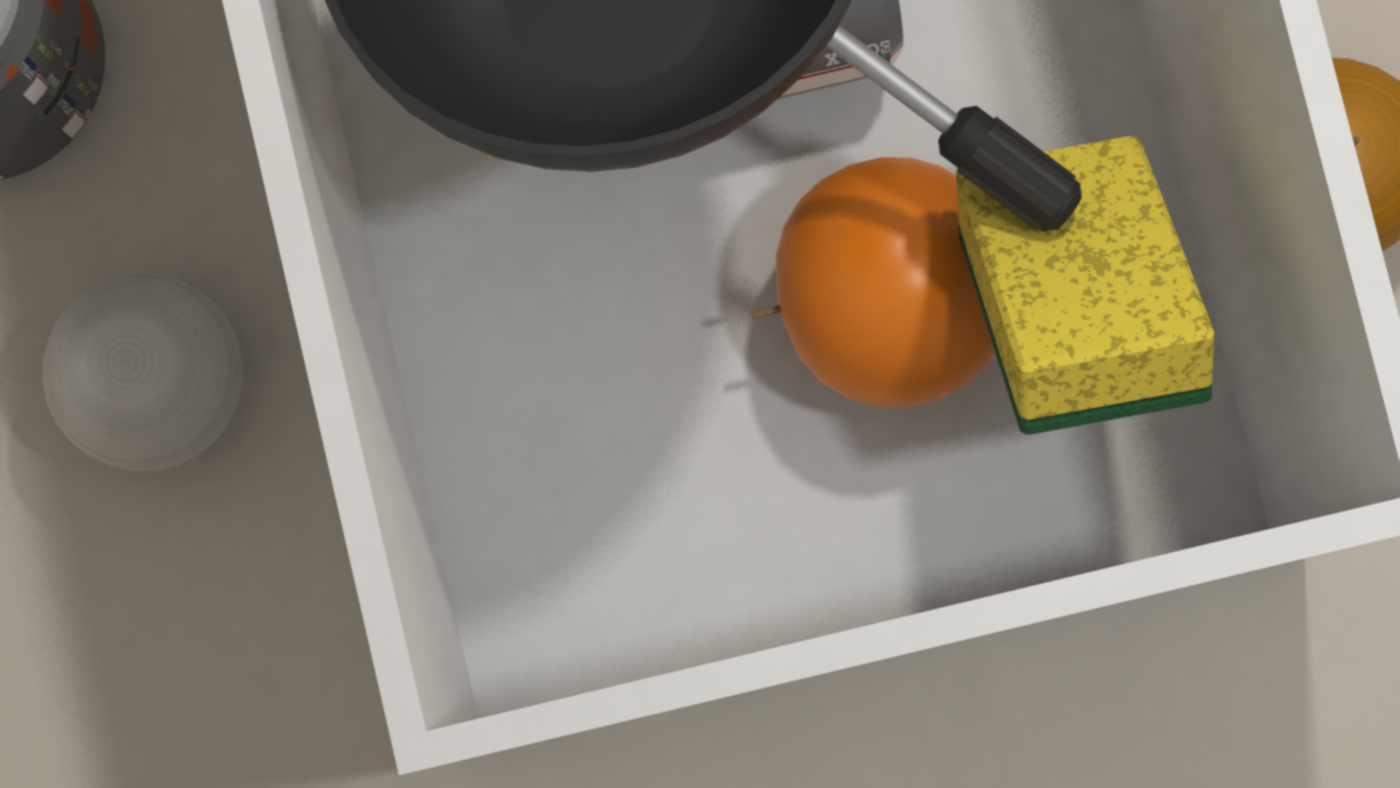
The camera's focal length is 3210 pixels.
Query: How far does the screwdriver at x=978, y=145 lie from the point of view of this shot? Answer in a sentence.
Result: The depth is 977 millimetres.
Query: how far the sponge at x=1090, y=297 from the screwdriver at x=978, y=145
Tell me briefly.
Result: About 57 millimetres.
Query: Checking: how far is the surface at x=946, y=320 from my camera right now? Tell me briefly.
Result: Maybe 1037 millimetres.
Query: Estimate depth: the sponge at x=1090, y=297. Tell me briefly.
Result: 973 millimetres.
Query: Checking: how far is the surface at x=105, y=386 from my camera right now? Tell me briefly.
Result: Depth: 1050 millimetres.
Query: Given the surface at x=1195, y=331 and the surface at x=376, y=737, return the one closer to the camera. Answer in a sentence.
Result: The nearer one is the surface at x=1195, y=331.
Query: How far is the surface at x=1265, y=160 from where the picture was taken? Answer in a sentence.
Result: I'd say 973 millimetres.
Query: Compute the depth of the surface at x=552, y=269 in camera coordinates. Answer in a sentence.
Result: The surface at x=552, y=269 sits about 1116 millimetres away.
